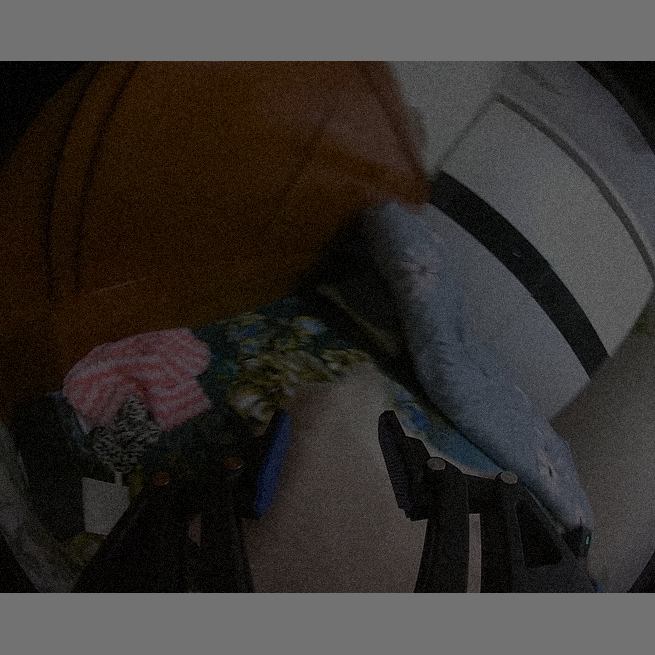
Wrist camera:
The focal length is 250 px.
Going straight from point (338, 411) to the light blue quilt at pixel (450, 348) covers 47 centimeters.
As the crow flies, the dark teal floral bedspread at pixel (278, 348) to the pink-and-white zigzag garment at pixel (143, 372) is 24 centimeters.
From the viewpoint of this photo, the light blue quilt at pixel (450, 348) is 56 centimeters away.
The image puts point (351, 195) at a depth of 44 centimeters.
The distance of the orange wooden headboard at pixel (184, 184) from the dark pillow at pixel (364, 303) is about 49 centimeters.
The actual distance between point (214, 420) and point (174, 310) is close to 15 centimeters.
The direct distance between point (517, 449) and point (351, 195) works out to 84 centimeters.
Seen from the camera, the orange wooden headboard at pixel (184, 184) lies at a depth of 16 centimeters.
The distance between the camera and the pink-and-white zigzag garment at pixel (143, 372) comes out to 20 centimeters.
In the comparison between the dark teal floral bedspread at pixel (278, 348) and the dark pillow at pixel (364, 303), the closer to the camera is the dark teal floral bedspread.
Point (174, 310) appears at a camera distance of 28 centimeters.
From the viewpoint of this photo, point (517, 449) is 57 centimeters away.
